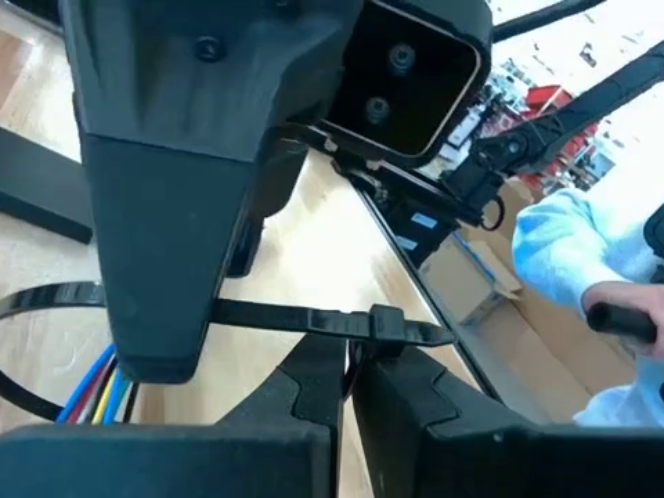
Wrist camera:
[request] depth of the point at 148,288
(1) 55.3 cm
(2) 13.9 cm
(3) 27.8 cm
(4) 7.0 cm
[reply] (4)
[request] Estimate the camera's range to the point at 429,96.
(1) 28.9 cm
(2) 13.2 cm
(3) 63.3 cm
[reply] (2)
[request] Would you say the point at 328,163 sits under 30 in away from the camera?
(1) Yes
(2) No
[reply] (1)
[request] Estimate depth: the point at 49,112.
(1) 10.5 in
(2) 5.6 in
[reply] (1)
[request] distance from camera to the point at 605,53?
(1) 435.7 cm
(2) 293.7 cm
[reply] (2)
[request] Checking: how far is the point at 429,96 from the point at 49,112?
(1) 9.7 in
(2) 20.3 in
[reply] (1)
